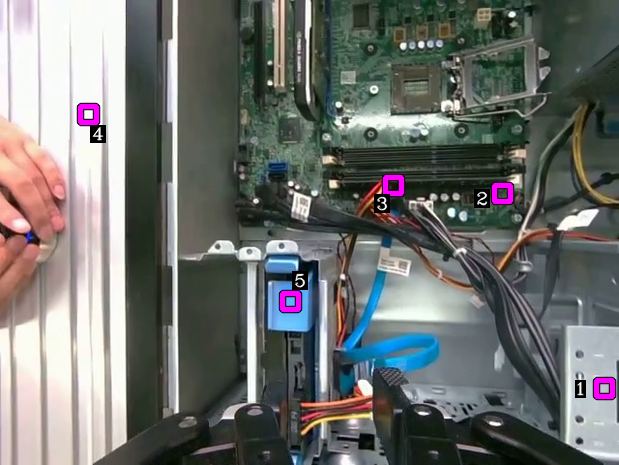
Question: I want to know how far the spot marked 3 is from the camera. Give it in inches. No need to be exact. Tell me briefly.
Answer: The spot marked 3 sits 13 inches from the camera.

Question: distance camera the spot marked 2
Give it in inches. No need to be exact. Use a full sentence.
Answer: The estimated depth of the spot marked 2 from the camera is 12 inches.

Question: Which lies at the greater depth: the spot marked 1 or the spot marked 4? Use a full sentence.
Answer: Of the spot marked 1 and the spot marked 4, the more remote from the camera is the spot marked 4.

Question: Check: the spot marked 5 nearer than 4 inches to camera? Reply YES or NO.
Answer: NO.

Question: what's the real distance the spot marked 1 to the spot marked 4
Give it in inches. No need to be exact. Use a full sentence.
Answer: The actual distance between the spot marked 1 and the spot marked 4 is close to 19 inches.

